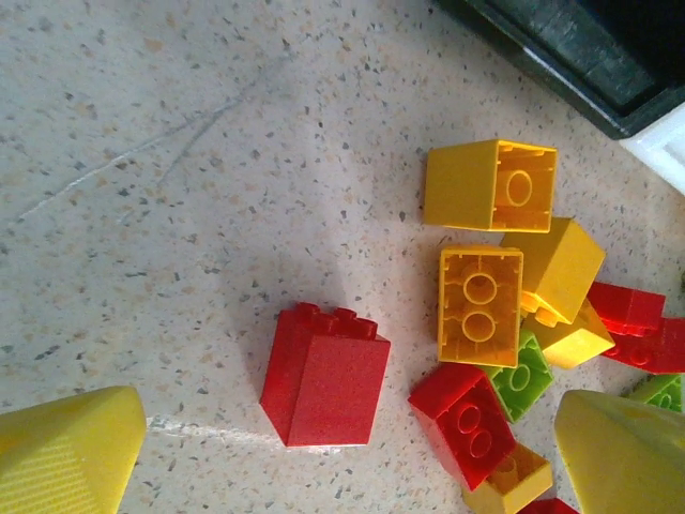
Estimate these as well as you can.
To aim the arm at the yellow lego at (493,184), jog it 0.049 meters right and 0.030 meters up.
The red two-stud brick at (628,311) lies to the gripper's right.
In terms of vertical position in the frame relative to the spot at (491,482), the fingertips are further up.
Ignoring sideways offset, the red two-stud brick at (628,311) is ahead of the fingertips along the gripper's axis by 0.109 meters.
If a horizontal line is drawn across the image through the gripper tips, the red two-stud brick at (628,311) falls above it.
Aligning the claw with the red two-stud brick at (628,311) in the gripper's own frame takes 0.142 meters right and 0.047 meters down.
